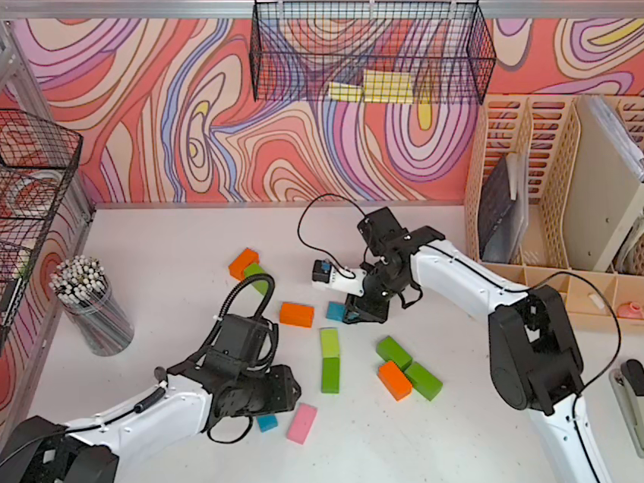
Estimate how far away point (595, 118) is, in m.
0.955
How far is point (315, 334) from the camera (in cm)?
102.6
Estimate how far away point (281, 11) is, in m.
0.898
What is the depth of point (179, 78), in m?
1.035
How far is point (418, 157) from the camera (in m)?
1.189
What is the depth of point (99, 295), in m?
0.881
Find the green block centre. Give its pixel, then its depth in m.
(329, 369), 0.973 m
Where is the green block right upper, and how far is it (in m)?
(389, 348), 0.988 m
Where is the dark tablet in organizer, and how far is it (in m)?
(503, 226), 1.063 m
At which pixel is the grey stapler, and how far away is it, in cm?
(631, 383), 91.3 cm
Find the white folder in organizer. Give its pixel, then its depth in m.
(611, 199), 0.883 m
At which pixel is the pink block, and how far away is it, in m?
(303, 417), 0.921 m
